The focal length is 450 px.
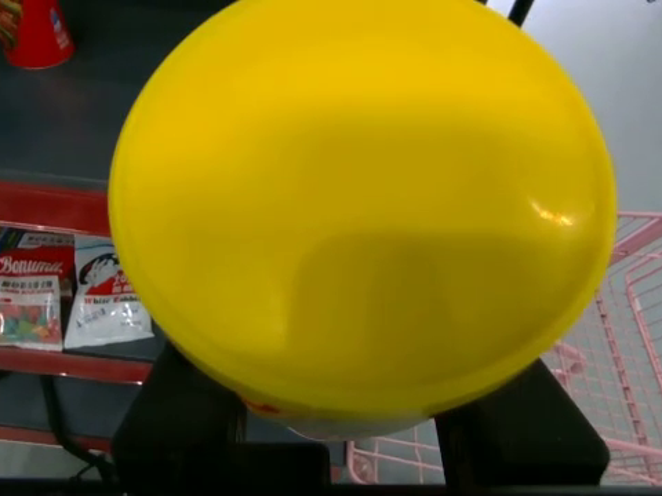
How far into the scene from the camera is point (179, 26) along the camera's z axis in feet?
1.66

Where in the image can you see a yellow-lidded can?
(366, 207)

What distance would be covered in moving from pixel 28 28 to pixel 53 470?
38.45 inches

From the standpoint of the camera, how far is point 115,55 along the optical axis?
0.46m

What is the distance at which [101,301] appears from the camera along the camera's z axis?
70.0 cm

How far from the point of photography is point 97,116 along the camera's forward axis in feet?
1.32

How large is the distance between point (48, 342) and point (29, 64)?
444mm

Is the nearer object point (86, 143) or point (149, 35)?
point (86, 143)

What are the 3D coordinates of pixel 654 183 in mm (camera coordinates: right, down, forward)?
(1296, -258, 1929)

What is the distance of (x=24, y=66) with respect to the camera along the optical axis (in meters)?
0.43

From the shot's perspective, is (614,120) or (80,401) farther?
(614,120)

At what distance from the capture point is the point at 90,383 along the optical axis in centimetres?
102.7

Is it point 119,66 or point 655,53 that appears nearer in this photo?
point 119,66

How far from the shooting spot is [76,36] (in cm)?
47.0

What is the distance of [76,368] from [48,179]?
0.46 meters

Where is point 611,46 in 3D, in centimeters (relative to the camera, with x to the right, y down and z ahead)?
(141.6, -102.6, 241.2)

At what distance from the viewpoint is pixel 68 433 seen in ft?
3.18

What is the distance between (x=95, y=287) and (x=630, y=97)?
2.45 metres
